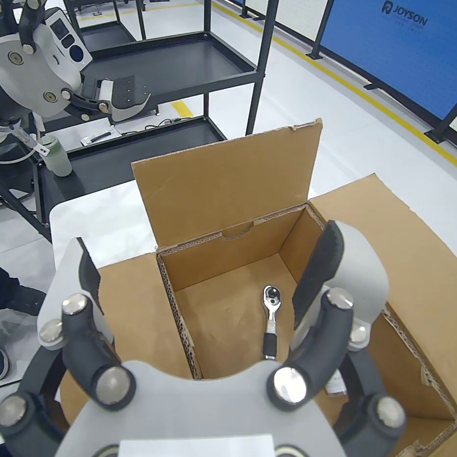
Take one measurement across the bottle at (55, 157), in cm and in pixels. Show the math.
Physical size: about 13.9 cm
Edge pixels: (44, 135), (64, 176)
Size in pixels = sqrt((64 - 44)^2 + (176 - 135)^2) = 46 px
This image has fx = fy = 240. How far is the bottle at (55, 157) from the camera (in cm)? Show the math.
Distance = focal length * physical size / size in pixels = 240 * 13.9 / 46 = 72.5 cm
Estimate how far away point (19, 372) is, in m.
0.859
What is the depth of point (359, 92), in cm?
205.6
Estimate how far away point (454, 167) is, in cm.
158.9
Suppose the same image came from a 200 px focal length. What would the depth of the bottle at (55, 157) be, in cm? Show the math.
Distance = focal length * physical size / size in pixels = 200 * 13.9 / 46 = 60.4 cm
